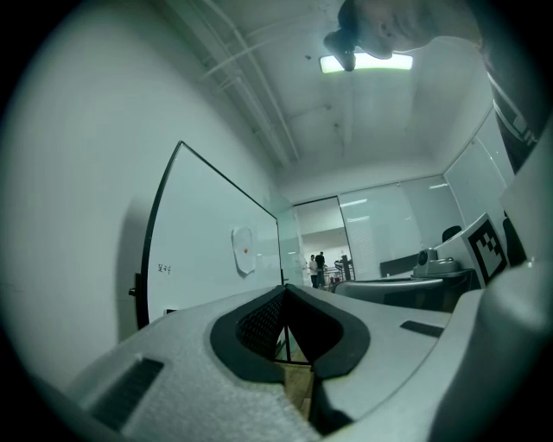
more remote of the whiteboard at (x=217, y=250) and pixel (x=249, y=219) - pixel (x=249, y=219)
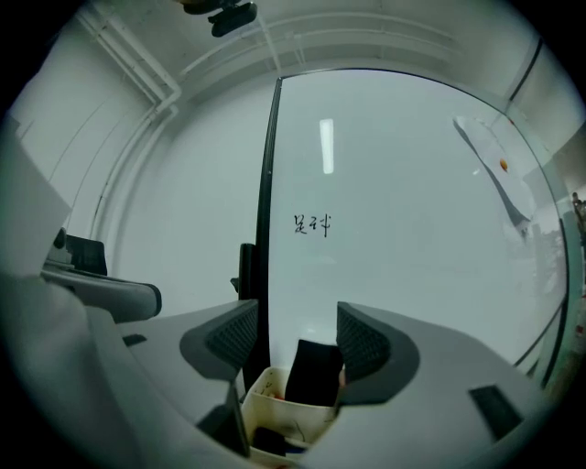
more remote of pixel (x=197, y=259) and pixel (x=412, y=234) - pixel (x=197, y=259)
